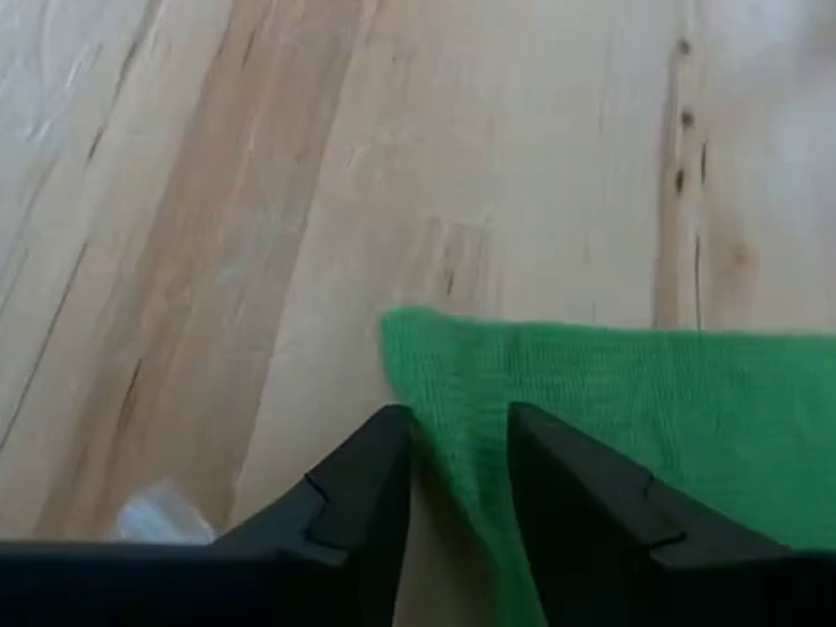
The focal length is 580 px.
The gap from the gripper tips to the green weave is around 7.2 cm.
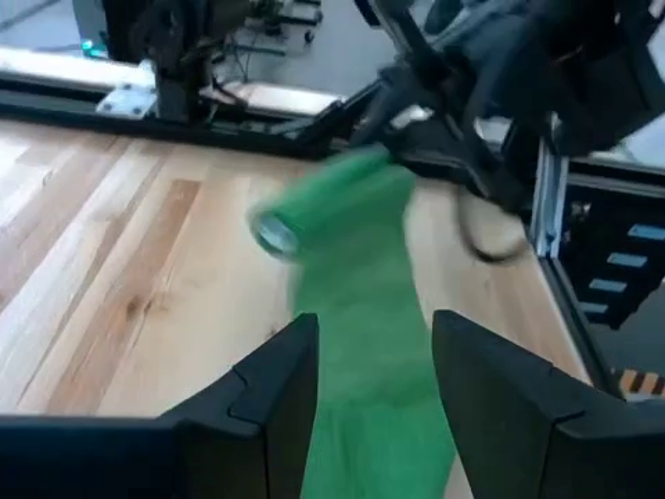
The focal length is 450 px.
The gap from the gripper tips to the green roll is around 19.0 cm.
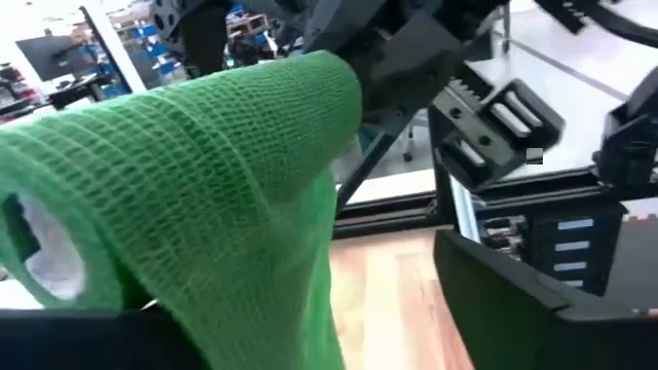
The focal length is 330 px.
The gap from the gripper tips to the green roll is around 6.7 cm.
